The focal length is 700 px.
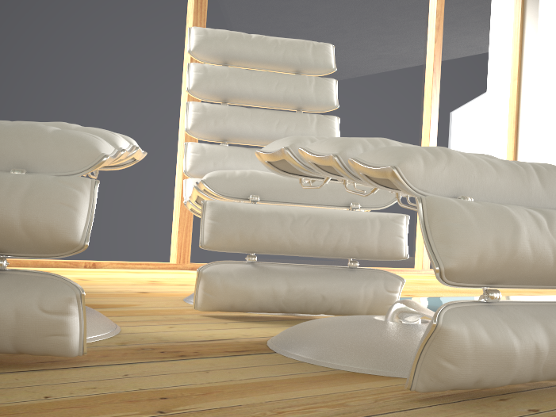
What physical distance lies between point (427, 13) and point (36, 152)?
4.01 metres

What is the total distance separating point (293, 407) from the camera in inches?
37.1

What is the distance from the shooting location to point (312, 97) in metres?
2.58

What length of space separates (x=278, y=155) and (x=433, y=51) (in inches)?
145

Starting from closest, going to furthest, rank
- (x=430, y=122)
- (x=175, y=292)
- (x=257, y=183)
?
(x=257, y=183)
(x=175, y=292)
(x=430, y=122)

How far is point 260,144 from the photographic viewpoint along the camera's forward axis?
8.30 ft

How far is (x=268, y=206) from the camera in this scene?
1820mm

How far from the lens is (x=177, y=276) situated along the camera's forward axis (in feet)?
10.3

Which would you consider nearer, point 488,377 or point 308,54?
point 488,377

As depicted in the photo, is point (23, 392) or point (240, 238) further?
point (240, 238)

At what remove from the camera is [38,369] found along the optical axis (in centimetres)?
108

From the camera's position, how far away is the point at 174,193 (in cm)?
358

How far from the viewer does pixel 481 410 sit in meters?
0.99

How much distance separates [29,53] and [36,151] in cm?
213

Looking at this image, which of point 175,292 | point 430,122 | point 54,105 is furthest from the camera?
point 430,122

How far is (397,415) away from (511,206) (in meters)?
0.38

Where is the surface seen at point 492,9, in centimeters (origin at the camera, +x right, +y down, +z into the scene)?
(159, -148, 519)

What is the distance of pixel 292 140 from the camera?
4.55 feet

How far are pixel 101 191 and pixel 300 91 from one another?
1251 millimetres

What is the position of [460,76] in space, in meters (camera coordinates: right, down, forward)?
(1.29, -0.94, 4.97)

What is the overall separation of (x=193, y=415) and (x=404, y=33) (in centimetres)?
410

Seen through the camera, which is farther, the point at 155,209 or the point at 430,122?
the point at 430,122

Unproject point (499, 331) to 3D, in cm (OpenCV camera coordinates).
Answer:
(33, 18, 103)
